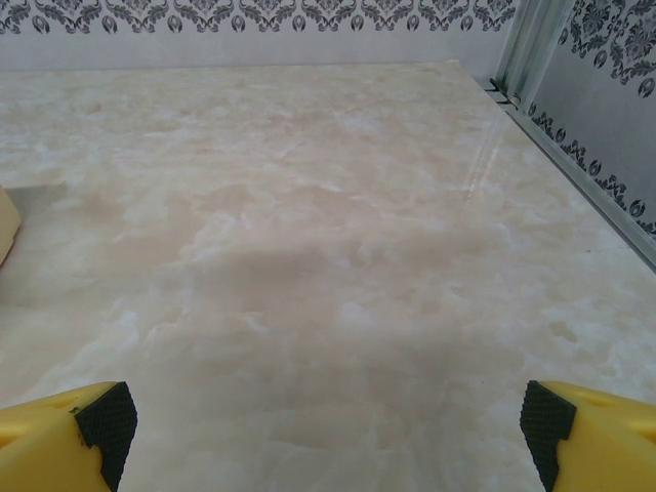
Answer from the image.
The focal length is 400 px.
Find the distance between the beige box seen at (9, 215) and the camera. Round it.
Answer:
Approx. 23 centimeters
